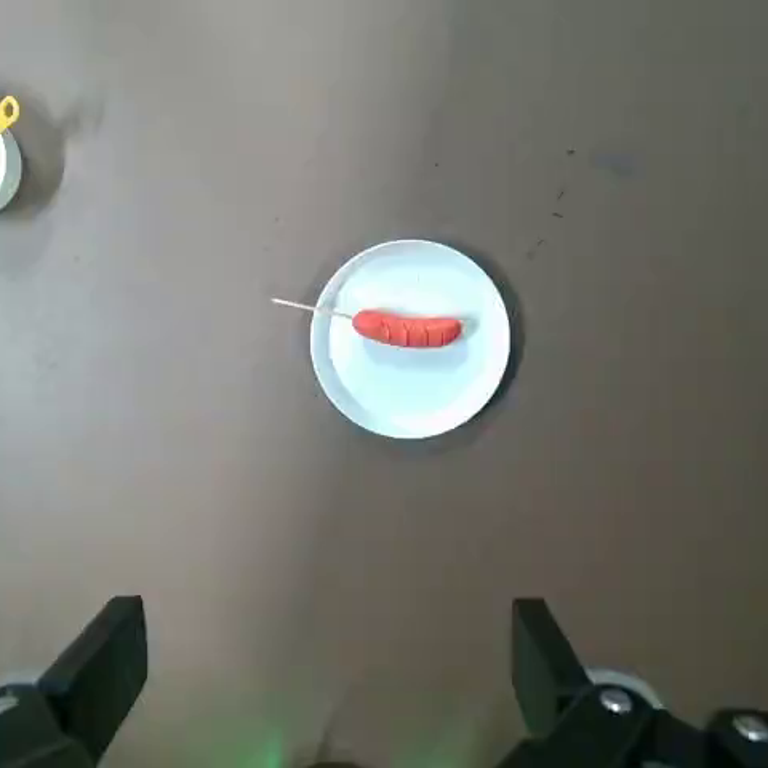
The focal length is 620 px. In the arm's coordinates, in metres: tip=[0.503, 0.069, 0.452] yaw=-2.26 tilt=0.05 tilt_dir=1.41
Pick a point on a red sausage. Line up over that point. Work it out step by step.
Red sausage: at (394, 328)
Going straight down, the gripper lands at: (380, 377)
Offset right in the picture ≈ 0.013 m
Offset up in the picture ≈ 0.048 m
Picture right, in the arm's axes = (cos(yaw), sin(yaw)) = (cos(-2.26), sin(-2.26)) = (-0.636, -0.772)
Picture up, in the arm's axes = (-sin(yaw), cos(yaw)) = (0.772, -0.636)
Move = offset right × picture right + offset up × picture up = 0.013 × (-0.636, -0.772) + 0.048 × (0.772, -0.636) = (0.029, -0.041) m
Target = tip + move = (0.503, 0.069) + (0.029, -0.041) = (0.532, 0.028) m
Distance to move = √(0.029² + (-0.041)²) = 0.050 m
Lined up before the move (within 0.02 m)? 0.050 ≥ 0.02, so no
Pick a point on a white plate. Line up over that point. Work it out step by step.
White plate: at (399, 392)
Going straight down, the gripper lands at: (380, 377)
Offset right in the picture ≈ 0.018 m
Offset up in the picture ≈ -0.015 m
Picture right, in the arm's axes = (cos(yaw), sin(yaw)) = (cos(-2.26), sin(-2.26)) = (-0.636, -0.772)
Picture up, in the arm's axes = (-sin(yaw), cos(yaw)) = (0.772, -0.636)
Move = offset right × picture right + offset up × picture up = 0.018 × (-0.636, -0.772) + (-0.015) × (0.772, -0.636) = (-0.023, -0.004) m
Target = tip + move = (0.503, 0.069) + (-0.023, -0.004) = (0.480, 0.065) m
Distance to move = √((-0.023)² + (-0.004)²) = 0.023 m
Lined up before the move (within 0.02 m)? 0.023 ≥ 0.02, so no
